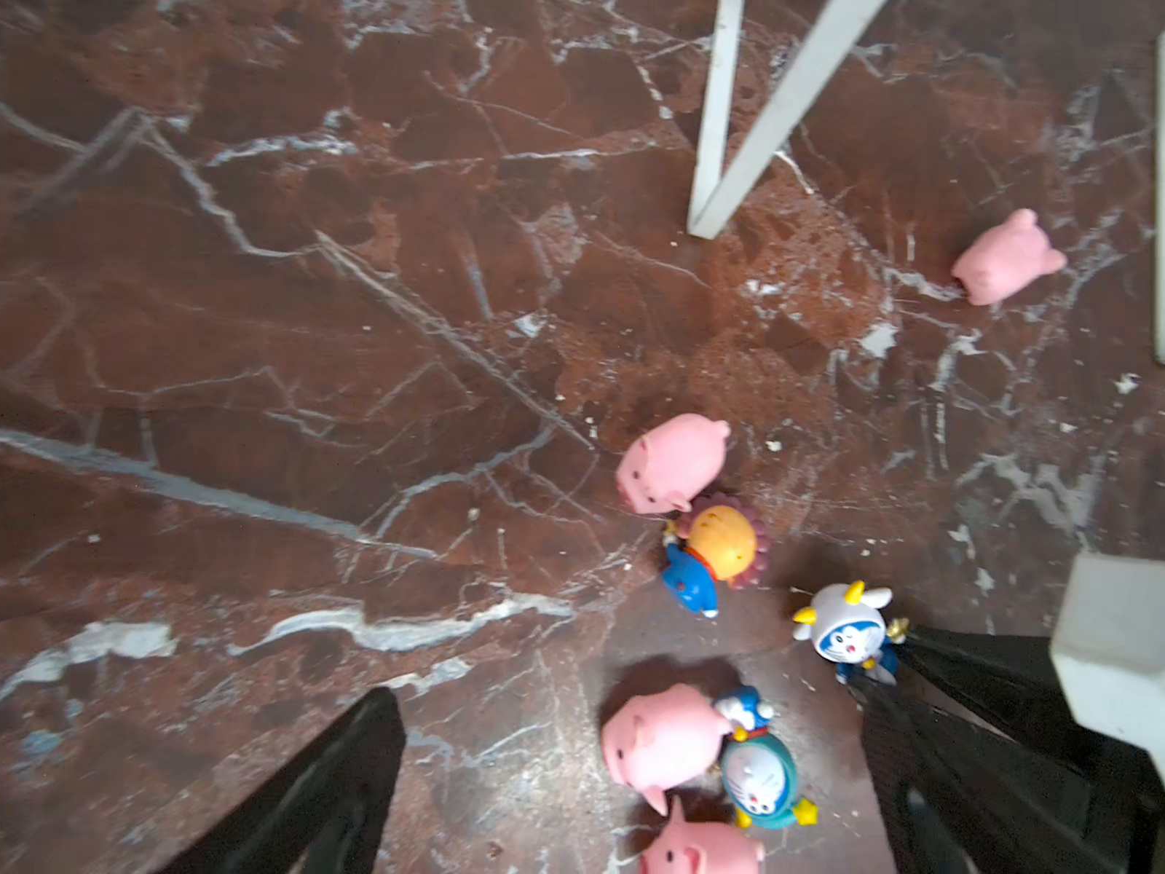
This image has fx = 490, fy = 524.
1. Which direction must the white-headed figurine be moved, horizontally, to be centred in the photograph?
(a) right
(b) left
b
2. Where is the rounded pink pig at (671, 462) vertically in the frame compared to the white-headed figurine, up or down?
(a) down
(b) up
b
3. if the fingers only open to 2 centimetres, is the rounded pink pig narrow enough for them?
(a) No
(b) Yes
a
